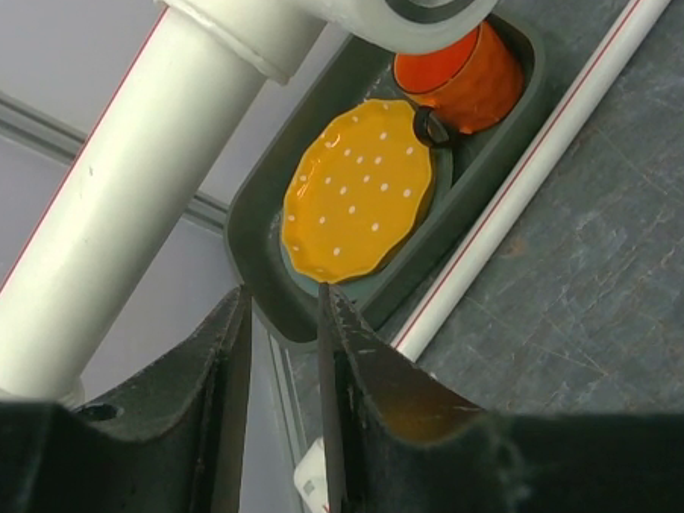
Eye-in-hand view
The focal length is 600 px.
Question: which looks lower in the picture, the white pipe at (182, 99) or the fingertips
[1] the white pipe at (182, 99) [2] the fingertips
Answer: 2

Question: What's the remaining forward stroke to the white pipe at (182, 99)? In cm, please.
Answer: 2.0 centimeters

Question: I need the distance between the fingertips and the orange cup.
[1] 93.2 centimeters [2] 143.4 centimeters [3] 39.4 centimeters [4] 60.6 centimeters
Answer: 3

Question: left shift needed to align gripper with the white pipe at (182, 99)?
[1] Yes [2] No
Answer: 1

